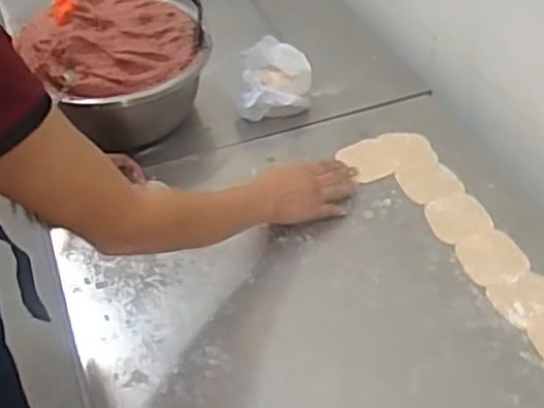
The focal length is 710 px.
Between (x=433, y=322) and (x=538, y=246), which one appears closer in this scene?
(x=433, y=322)

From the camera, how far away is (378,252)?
35.94 inches

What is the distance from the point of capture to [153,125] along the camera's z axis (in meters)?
1.079

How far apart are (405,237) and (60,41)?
55.8cm

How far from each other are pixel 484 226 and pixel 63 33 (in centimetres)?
65.1

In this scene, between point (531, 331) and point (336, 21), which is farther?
point (336, 21)

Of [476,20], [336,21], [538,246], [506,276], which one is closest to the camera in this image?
[506,276]

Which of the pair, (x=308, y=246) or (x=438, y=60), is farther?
(x=438, y=60)

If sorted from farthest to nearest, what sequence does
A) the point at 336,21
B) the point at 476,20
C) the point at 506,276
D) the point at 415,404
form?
the point at 336,21 > the point at 476,20 > the point at 506,276 > the point at 415,404

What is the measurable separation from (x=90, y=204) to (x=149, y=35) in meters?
0.489

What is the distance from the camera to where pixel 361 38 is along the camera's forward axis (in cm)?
132.0

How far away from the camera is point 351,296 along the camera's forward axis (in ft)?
2.826

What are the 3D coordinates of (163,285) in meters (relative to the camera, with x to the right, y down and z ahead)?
(-0.133, 0.099, 0.876)

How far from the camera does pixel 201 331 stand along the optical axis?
828 millimetres

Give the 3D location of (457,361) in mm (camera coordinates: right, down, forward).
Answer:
(202, 170, 792)

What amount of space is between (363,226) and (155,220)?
348 millimetres

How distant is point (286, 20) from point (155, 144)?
44.2 cm

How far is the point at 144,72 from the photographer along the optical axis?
1.013 meters

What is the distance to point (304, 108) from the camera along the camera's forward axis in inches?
44.37

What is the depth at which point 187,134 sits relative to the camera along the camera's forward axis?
3.623 ft

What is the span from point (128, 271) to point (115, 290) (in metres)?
0.032

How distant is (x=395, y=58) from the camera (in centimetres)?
128.5

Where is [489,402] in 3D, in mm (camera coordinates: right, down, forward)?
(226, 205, 758)
